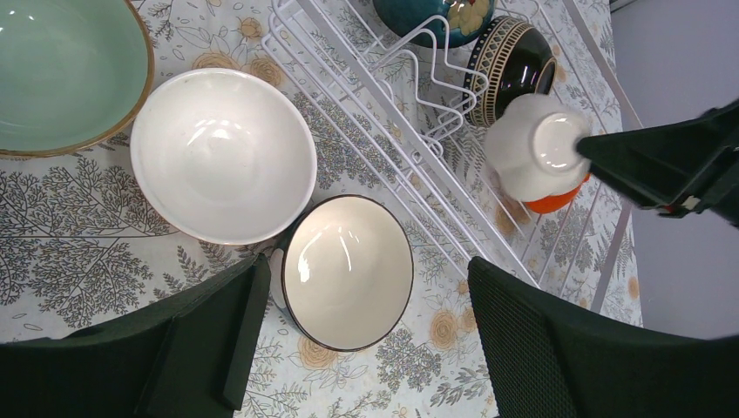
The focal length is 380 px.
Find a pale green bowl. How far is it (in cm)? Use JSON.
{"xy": [61, 73], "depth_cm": 24.1}
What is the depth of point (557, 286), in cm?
53.0
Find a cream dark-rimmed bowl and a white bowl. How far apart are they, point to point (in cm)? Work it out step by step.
Cream dark-rimmed bowl: at (349, 273), depth ≈ 34.2 cm
White bowl: at (222, 152), depth ≈ 28.4 cm
Offset across the image ≈ 13.7 cm
Depth offset = 34.2 − 28.4 = 5.8 cm
Total distance = √(offset across the image² + depth offset²) = √(13.7² + 5.8²) = 14.9 cm
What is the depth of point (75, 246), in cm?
23.7
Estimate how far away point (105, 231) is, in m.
0.25
